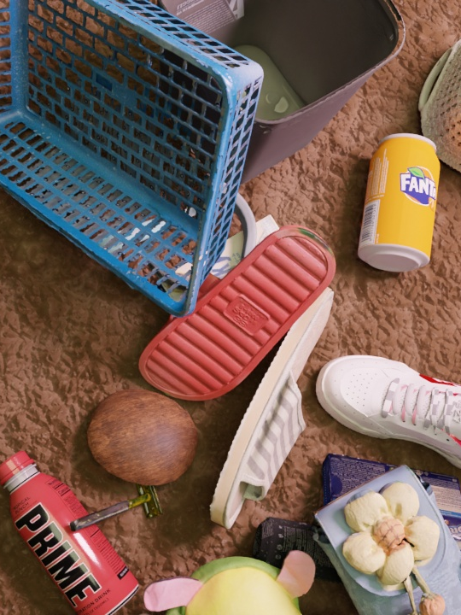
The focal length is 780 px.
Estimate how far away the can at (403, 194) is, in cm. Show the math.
Opposite edges: (408, 133), (391, 272)
Actual span parallel to the image plane ≈ 15.9 cm
Span in pixels = √((408 - 391)² + (272 - 133)²) = 140 px
Depth = focal length · actual span / span in pixels = 780 · 15.9 / 140 = 88.6 cm
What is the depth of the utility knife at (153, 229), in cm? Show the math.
Opposite edges: (99, 241), (193, 238)
Actual span parallel to the image plane ≈ 10.5 cm
Span in pixels = √((193 - 99)² + (241 - 238)²) = 94 px
Depth = focal length · actual span / span in pixels = 780 · 10.5 / 94 = 87.1 cm
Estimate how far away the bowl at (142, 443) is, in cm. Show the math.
Opposite edges: (86, 437), (197, 437)
Actual span parallel to the image plane ≈ 11.3 cm
Span in pixels = 197 - 86 = 111 px
Depth = focal length · actual span / span in pixels = 780 · 11.3 / 111 = 79.4 cm
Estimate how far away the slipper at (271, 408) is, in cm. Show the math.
Opposite edges: (333, 291), (218, 523)
Actual span parallel to the image plane ≈ 26.6 cm
Span in pixels = √((333 - 218)² + (523 - 291)²) = 259 px
Depth = focal length · actual span / span in pixels = 780 · 26.6 / 259 = 80.1 cm
